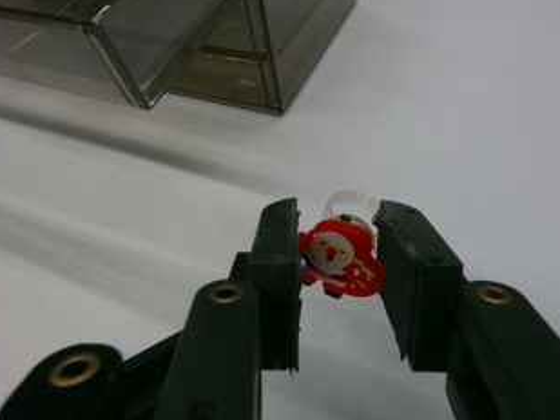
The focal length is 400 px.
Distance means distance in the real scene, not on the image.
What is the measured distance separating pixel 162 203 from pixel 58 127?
102 mm

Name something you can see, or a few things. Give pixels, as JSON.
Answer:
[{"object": "smoky clear drawer box", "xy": [285, 37]}, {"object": "small red Santa ring", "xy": [339, 256]}]

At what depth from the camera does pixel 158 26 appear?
0.128 m

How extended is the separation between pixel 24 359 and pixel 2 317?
0.081 ft

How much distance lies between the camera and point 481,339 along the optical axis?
59 millimetres

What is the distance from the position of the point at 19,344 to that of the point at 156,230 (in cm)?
6.8

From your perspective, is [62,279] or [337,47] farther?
[337,47]

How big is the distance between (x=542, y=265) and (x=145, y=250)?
0.164m

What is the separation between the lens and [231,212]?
0.185 metres

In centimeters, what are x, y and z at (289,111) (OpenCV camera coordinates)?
(0.5, -5.5, 22.1)

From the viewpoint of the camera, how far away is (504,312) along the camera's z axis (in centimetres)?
6.3

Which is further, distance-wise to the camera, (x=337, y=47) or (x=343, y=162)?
(x=337, y=47)

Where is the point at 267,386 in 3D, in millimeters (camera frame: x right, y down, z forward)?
(-4, 61, 136)

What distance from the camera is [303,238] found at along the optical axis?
90 mm

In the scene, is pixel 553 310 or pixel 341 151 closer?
pixel 553 310

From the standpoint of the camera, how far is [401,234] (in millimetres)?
83

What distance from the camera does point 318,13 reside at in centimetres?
22.3

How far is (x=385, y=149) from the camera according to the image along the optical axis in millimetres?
193
